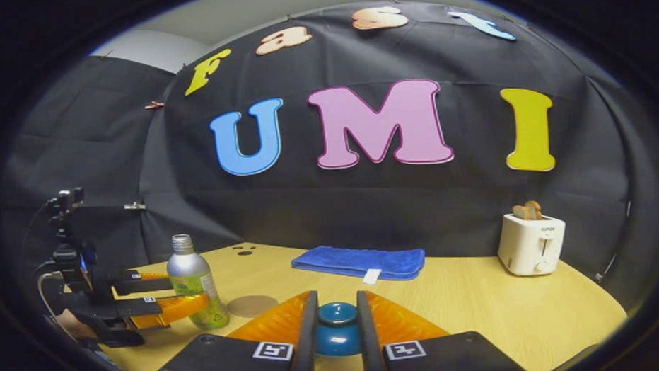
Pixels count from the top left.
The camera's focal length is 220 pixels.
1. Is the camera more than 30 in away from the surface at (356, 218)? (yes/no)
no
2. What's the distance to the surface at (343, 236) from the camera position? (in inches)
24.0 in
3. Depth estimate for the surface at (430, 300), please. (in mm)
290 mm
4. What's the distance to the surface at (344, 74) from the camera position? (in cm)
49.4 cm
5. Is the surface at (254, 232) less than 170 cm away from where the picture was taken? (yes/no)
yes
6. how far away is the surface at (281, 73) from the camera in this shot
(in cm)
56.4 cm
